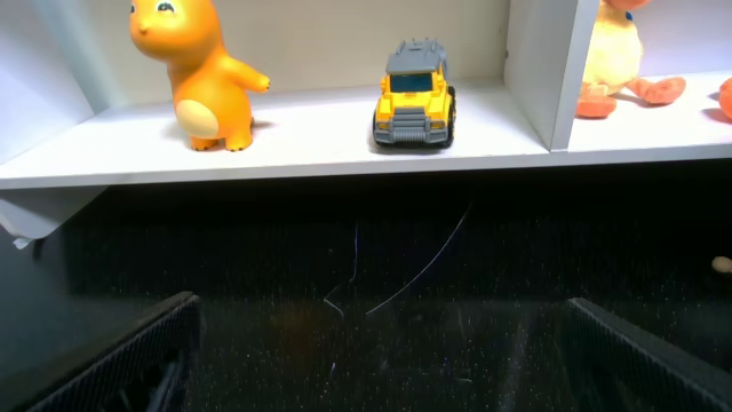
1. need distance the surface at (275, 292) to the surface at (223, 148)
In meters, please. Reply in plain English.
roughly 0.145 m
2. need distance the surface at (638, 246) to the surface at (621, 309)
In meters, please. Reply in plain English.
roughly 0.085 m
3. need distance the surface at (284, 58) to the surface at (601, 44)
In meters, please. Reply in plain English.
roughly 0.330 m
4. I'd like the distance from the camera to the surface at (601, 44). In meters, please. Reply in plain English.
0.301 m, roughly.
5. Depth estimate for the surface at (638, 246), please. In meters, please. Reply in plain English.
Roughly 0.325 m from the viewpoint.
6. Distance from camera: which is greater, the surface at (621, 309) or the surface at (516, 246)? Reply in plain English.
The surface at (516, 246).
7. What's the camera's distance to the surface at (284, 58), in meters? Reply in plain English.
The depth is 0.452 m.
8. please estimate depth for the surface at (223, 148)
In meters, please. Reply in plain English.
Looks like 0.353 m.
